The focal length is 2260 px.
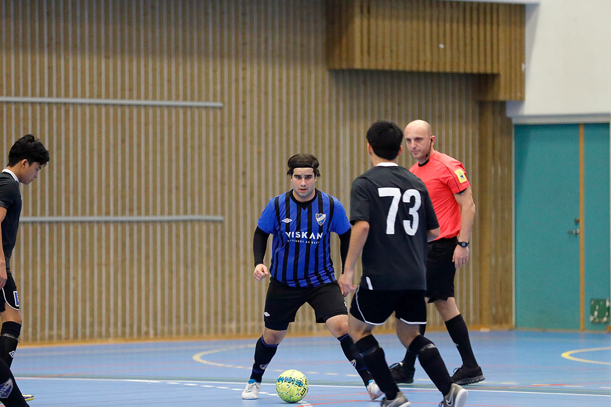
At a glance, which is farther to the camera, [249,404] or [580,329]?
[580,329]

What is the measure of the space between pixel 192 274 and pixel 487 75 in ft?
18.4

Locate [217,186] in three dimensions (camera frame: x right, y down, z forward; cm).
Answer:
(-114, -22, 2944)

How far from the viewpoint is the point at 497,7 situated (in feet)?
103

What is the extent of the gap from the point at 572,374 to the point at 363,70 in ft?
37.2

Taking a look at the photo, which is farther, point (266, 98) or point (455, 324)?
point (266, 98)

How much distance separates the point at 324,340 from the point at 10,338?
41.0ft

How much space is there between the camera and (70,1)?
2782 cm

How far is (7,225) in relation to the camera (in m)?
16.3

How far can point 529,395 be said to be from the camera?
17.1m

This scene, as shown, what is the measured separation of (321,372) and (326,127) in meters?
10.1

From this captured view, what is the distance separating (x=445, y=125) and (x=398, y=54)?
6.24 ft

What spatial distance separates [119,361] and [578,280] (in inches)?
390

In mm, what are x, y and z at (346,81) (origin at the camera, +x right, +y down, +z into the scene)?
(557, -1661, 30774)

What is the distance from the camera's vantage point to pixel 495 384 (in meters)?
18.7

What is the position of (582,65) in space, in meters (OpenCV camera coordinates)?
(3.78, -1.88, 30.84)

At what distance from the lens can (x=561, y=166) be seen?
31.8 m

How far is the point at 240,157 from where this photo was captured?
2964cm

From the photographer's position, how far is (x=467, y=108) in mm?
32257

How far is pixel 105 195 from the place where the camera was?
28.2 meters
